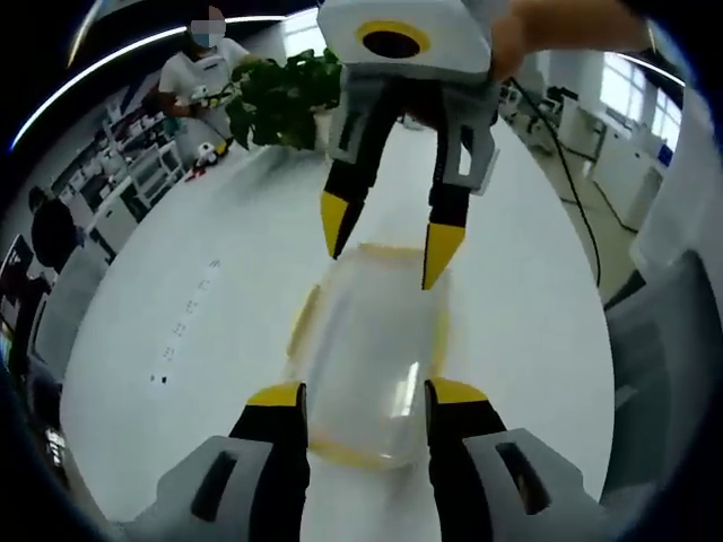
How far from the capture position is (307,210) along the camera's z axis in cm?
39.0

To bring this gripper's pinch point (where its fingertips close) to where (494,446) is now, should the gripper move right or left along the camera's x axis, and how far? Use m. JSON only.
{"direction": "right", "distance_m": 0.039}

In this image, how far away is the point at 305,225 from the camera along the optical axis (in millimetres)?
367

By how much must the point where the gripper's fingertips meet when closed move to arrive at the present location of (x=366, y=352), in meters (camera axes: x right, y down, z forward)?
(0.002, 0.031, 0.111)

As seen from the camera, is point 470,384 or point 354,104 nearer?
point 354,104

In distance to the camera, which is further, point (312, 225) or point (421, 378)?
point (312, 225)

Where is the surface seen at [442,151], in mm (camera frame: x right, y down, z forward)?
(41, -66, 115)

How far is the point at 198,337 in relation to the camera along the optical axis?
262 millimetres

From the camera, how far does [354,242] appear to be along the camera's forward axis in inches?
13.05

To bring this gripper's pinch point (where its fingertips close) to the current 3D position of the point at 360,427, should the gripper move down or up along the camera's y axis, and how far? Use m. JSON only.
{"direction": "down", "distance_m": 0.093}

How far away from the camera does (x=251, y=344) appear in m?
0.251

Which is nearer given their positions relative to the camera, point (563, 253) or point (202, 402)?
point (202, 402)

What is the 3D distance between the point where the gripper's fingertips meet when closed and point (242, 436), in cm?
7.8

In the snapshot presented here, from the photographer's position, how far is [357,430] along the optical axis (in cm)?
18.7

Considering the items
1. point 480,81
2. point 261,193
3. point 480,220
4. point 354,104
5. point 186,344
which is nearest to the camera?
point 480,81

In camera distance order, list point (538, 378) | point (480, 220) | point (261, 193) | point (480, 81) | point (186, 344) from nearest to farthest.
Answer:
point (480, 81) < point (538, 378) < point (186, 344) < point (480, 220) < point (261, 193)

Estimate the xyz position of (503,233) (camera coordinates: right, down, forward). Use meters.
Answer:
(0.201, -0.058, 0.311)

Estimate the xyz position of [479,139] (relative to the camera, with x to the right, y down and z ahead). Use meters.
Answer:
(0.060, -0.071, 0.103)

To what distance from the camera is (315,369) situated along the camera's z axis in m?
0.229

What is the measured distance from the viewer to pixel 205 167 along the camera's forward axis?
0.664 meters

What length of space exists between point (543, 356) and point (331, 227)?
254 mm

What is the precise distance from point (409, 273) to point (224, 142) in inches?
30.36

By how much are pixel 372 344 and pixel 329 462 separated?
0.427 ft

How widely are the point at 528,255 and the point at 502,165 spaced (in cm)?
26.9

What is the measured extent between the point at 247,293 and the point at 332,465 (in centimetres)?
23.9

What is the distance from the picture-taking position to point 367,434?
0.606 ft

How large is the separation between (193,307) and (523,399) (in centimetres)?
44.3
